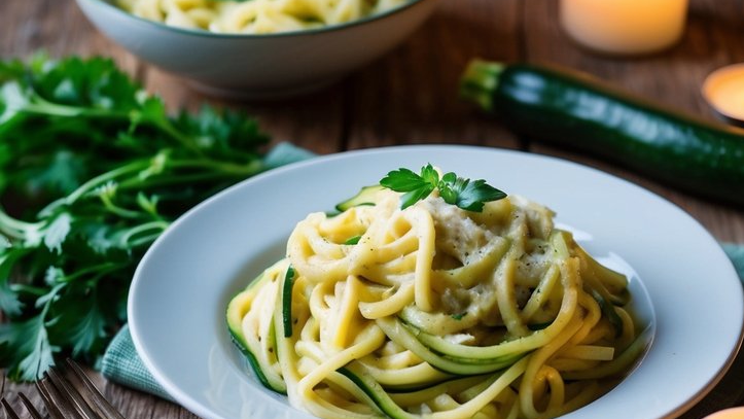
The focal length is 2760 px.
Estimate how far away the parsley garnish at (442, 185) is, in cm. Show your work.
Opposite edges: (380, 186), (504, 192)
True span ≈ 5.3 cm
Span in the image = √((504 - 380)² + (192 - 186)²) = 124 px
Distance from the camera = focal length × true span / span in the image = 2760 × 5.3 / 124 = 118.0 cm
